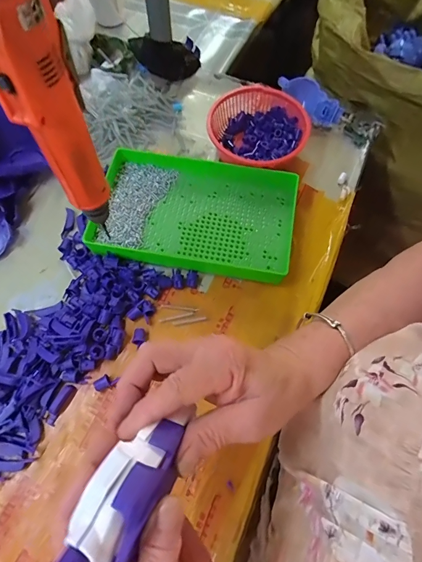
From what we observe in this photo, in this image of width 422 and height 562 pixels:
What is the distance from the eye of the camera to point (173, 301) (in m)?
0.420

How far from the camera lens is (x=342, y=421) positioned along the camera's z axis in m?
0.247

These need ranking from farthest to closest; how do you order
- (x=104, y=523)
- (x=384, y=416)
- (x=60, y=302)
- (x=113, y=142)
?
1. (x=113, y=142)
2. (x=60, y=302)
3. (x=384, y=416)
4. (x=104, y=523)

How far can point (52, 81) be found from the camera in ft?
0.612

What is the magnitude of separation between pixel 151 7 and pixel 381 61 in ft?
1.092

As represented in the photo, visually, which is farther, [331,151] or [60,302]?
[331,151]

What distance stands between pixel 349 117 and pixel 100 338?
0.469m

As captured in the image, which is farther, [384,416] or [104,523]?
[384,416]

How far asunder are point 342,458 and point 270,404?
0.205 ft

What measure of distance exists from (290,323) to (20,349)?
304 mm

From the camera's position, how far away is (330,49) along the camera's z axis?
0.580 meters

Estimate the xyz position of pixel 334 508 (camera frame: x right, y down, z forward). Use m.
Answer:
(0.082, 0.151, 0.232)

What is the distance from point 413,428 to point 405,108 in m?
0.500

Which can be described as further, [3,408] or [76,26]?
[76,26]

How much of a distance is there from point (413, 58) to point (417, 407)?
72.2cm

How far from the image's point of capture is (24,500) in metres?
0.342

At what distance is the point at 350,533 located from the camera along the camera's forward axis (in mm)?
212

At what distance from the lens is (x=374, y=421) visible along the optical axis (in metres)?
0.226

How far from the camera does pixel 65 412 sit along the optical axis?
372 millimetres

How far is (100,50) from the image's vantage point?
56.1 centimetres

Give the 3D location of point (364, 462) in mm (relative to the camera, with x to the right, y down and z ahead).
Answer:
(97, 115, 222)

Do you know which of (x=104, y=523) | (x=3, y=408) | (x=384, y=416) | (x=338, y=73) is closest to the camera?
(x=104, y=523)

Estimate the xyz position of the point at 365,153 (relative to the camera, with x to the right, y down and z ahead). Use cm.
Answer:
(22.4, -18.4, 50.7)
